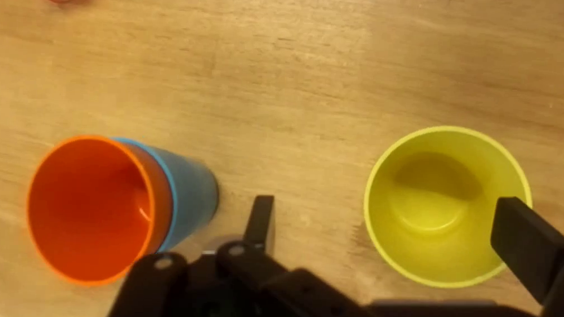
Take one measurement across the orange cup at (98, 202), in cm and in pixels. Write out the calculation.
Actual size ≈ 7.9 cm
Opposite edges: (37, 249), (155, 161)
Apparent size = √((155 − 37)² + (249 − 161)²) = 147 px
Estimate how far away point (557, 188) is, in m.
0.264
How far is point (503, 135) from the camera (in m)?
0.270
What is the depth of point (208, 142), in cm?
31.0
